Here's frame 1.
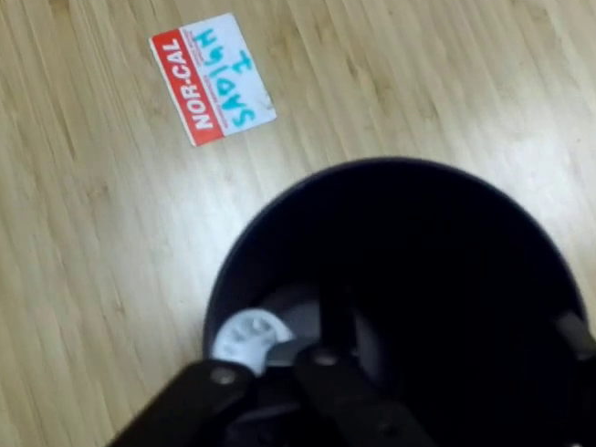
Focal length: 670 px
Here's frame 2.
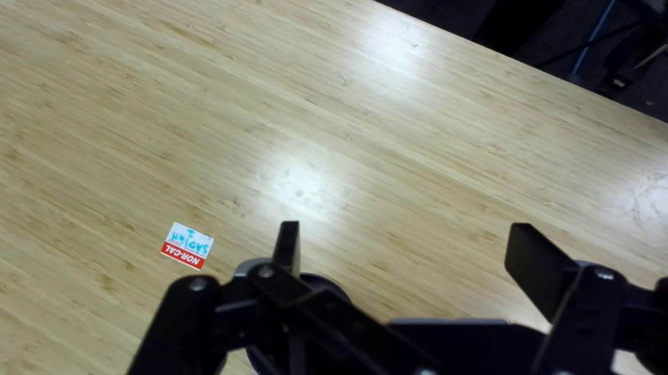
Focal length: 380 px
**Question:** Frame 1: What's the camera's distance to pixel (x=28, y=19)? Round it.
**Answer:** I'd say 27 cm.

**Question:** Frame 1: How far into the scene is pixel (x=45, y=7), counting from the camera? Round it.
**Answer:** 28 cm from the camera.

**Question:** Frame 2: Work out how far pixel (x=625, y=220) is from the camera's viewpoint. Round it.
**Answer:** Roughly 39 cm from the viewpoint.

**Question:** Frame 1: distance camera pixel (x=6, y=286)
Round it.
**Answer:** That's 25 cm.

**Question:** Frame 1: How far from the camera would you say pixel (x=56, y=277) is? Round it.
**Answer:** Around 25 cm.

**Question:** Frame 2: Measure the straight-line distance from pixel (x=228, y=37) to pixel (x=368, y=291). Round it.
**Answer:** 33 cm

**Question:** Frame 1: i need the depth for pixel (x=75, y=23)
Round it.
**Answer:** Roughly 28 cm.

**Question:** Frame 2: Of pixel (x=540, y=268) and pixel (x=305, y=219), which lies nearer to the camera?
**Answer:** Pixel (x=540, y=268) is the nearer one.

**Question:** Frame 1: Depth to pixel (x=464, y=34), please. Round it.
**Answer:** Looks like 30 cm.

